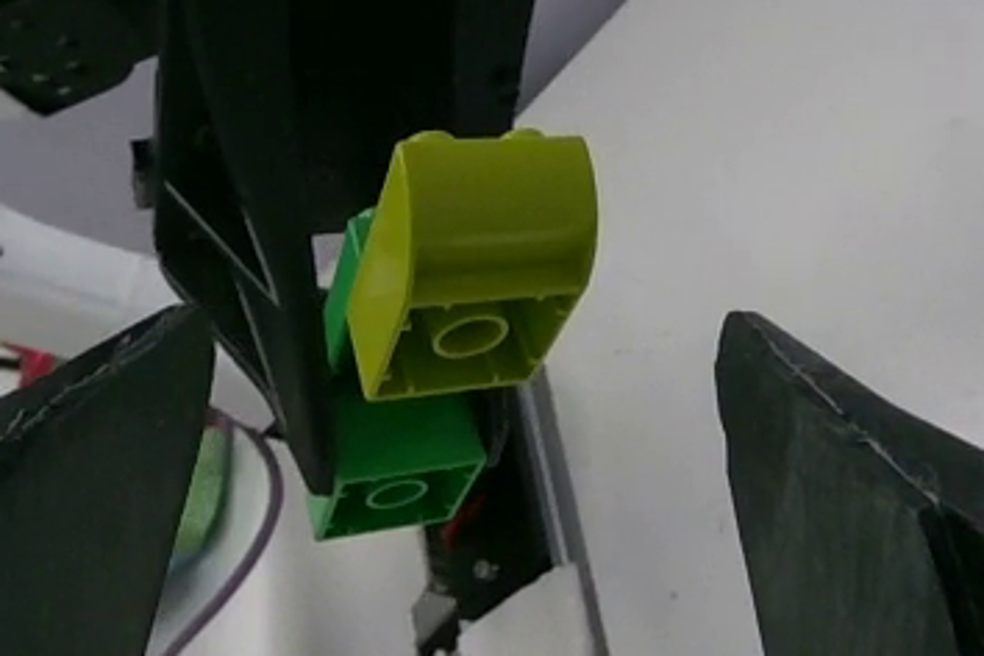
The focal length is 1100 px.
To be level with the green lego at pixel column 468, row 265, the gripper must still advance 0.7 in.
